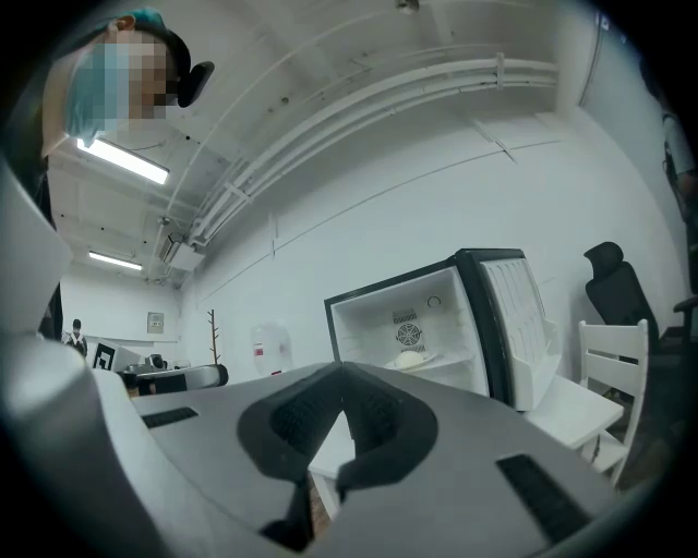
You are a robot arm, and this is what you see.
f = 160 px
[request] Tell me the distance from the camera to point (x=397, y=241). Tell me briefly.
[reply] 1.14 m or so.
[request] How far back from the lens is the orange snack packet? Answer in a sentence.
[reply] I don't see the orange snack packet anywhere in the frame.
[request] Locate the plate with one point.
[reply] (x=426, y=360)
